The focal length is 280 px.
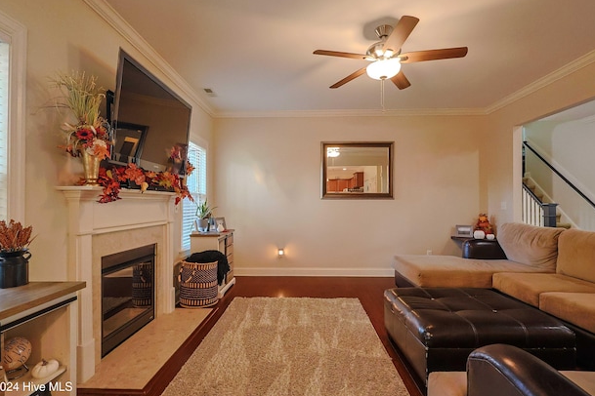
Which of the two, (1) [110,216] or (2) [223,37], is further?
(2) [223,37]

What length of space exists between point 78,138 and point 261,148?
302 cm

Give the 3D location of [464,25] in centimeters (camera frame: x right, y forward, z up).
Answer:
(141, 236, 145)

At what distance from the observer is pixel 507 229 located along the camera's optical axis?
11.5 ft

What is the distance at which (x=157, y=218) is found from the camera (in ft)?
9.13

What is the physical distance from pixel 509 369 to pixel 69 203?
2.40m

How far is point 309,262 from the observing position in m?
4.61

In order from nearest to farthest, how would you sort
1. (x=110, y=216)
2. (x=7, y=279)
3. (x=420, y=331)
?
(x=7, y=279), (x=420, y=331), (x=110, y=216)

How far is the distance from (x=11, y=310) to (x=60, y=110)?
4.19 ft

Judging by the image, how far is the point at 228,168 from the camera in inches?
183

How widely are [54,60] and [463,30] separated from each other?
310cm

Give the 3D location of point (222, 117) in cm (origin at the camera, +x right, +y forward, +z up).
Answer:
(-126, 466, 134)

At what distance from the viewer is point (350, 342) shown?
7.77ft

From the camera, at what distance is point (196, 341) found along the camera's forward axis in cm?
239

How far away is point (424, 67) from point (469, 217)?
2694 mm

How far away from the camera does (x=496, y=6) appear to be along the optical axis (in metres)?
2.13

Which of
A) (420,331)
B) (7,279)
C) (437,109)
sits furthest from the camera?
(437,109)

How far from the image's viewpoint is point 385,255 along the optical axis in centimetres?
459

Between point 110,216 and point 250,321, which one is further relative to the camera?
point 250,321

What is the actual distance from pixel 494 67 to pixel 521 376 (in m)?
3.40

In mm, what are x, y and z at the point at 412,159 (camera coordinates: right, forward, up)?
(1895, 4615, 635)

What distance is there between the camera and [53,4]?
1732mm

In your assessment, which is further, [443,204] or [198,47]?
[443,204]
